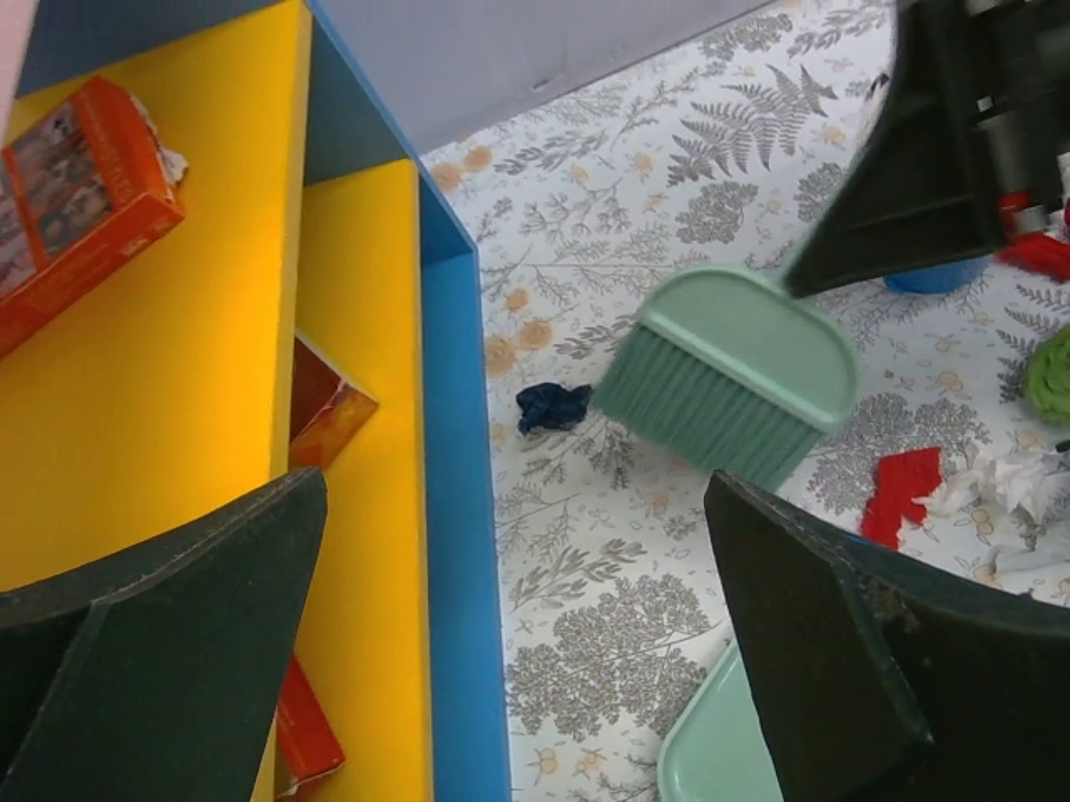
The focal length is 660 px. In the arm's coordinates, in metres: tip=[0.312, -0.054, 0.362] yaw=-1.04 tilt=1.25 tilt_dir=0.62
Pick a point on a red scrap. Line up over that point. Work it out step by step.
Red scrap: at (908, 475)
Going straight down, the gripper lands at: (646, 601)
Gap right in the image: about 0.180 m
Gap up in the image: about 0.079 m
Image right, in the arm's axes = (cos(yaw), sin(yaw)) = (cos(-1.04), sin(-1.04)) = (0.506, -0.862)
Image up, in the arm's axes = (-sin(yaw), cos(yaw)) = (0.862, 0.506)
Move = gap right * image right + gap up * image up = 0.180 * (0.506, -0.862) + 0.079 * (0.862, 0.506) = (0.159, -0.115) m
Target = tip + move = (0.312, -0.054) + (0.159, -0.115) = (0.471, -0.169) m
Distance to move = sqrt(0.159^2 + (-0.115)^2) = 0.196 m
Lined up before the move (within 0.02 m)? 0.196 >= 0.02, so no
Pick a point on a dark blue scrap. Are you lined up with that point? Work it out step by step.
Dark blue scrap: at (555, 408)
Going straight down, the gripper lands at: (646, 601)
Gap right in the image: about -0.059 m
Gap up in the image: about 0.142 m
Image right, in the arm's axes = (cos(yaw), sin(yaw)) = (cos(-1.04), sin(-1.04)) = (0.506, -0.862)
Image up, in the arm's axes = (-sin(yaw), cos(yaw)) = (0.862, 0.506)
Move = gap right * image right + gap up * image up = -0.059 * (0.506, -0.862) + 0.142 * (0.862, 0.506) = (0.093, 0.123) m
Target = tip + move = (0.312, -0.054) + (0.093, 0.123) = (0.405, 0.069) m
Distance to move = sqrt(0.093^2 + 0.123^2) = 0.154 m
Lined up (within 0.02 m)? 0.154 >= 0.02, so no
